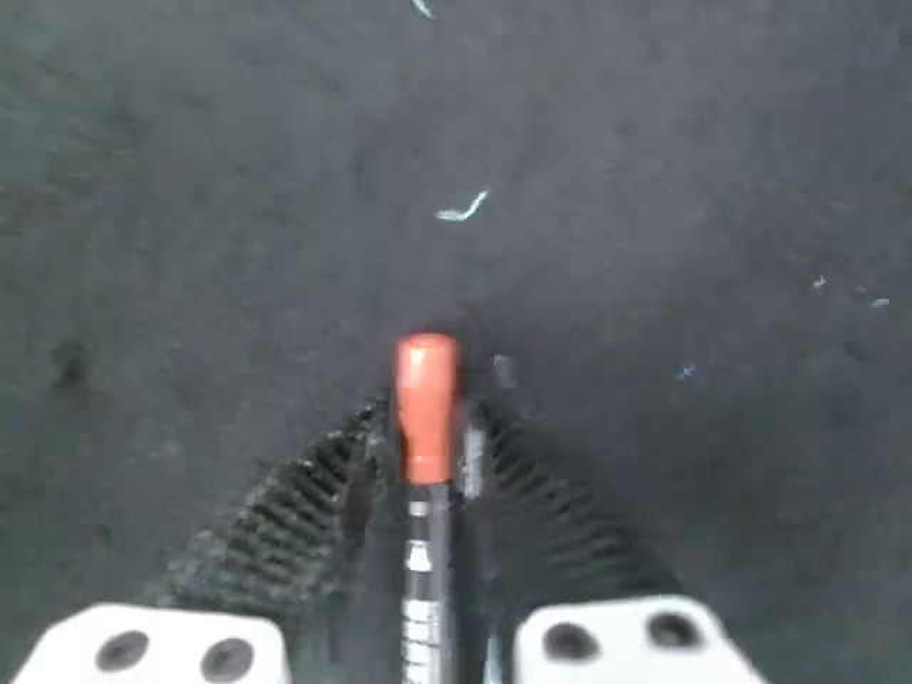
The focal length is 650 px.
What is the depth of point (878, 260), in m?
0.119
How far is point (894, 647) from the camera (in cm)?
14.1
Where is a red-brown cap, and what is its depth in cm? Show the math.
Pixel: (429, 355)
Endpoints: (421, 484), (428, 334)
Apparent span = √((428 − 421)² + (484 − 334)²) = 150 px
True span ≈ 2.8 cm
Distance from the camera = focal length × true span / apparent span = 650 × 2.8 / 150 = 12.1 cm
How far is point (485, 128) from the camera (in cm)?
11.4
